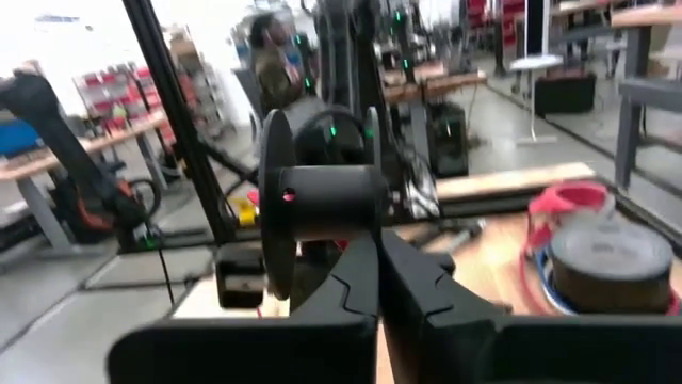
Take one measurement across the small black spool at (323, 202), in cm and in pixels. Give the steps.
Real size: about 4.1 cm
Edge pixels: (260, 205), (382, 201)
Size in pixels = sqrt((382 - 260)^2 + (205 - 201)^2) = 122 px
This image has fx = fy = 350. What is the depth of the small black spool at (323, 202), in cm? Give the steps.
Depth = focal length * real size / size in pixels = 350 * 4.1 / 122 = 11.8 cm
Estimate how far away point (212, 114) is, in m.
5.05
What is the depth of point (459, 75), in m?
2.11
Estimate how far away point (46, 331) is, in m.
1.94
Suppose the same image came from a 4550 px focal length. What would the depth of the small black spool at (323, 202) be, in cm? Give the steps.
Depth = focal length * real size / size in pixels = 4550 * 4.1 / 122 = 152.9 cm
